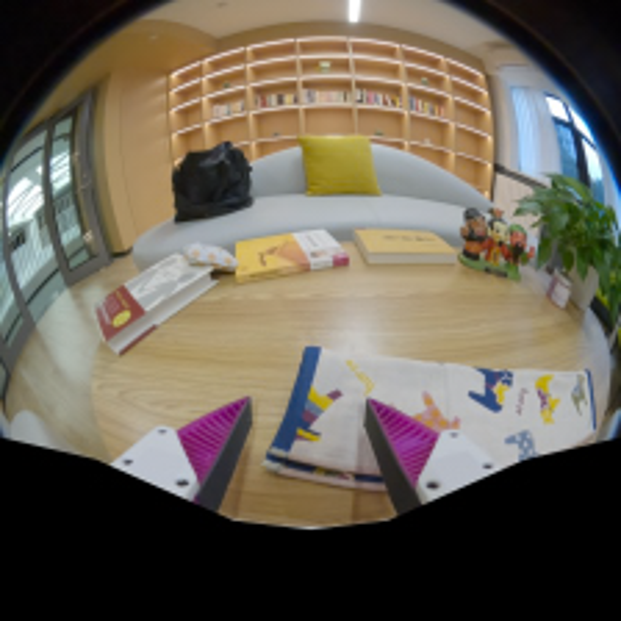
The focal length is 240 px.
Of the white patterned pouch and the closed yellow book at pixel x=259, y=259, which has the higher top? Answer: It's the white patterned pouch.
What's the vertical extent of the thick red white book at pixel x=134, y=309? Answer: It's 4.1cm tall.
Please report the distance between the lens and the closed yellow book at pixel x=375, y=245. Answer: Depth: 45.0cm.
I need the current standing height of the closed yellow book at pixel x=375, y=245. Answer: It's 2.7cm tall.
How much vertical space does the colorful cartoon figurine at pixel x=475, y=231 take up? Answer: It stands 11.4cm high.
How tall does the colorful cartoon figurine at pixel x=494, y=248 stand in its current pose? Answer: It's 12.3cm tall.
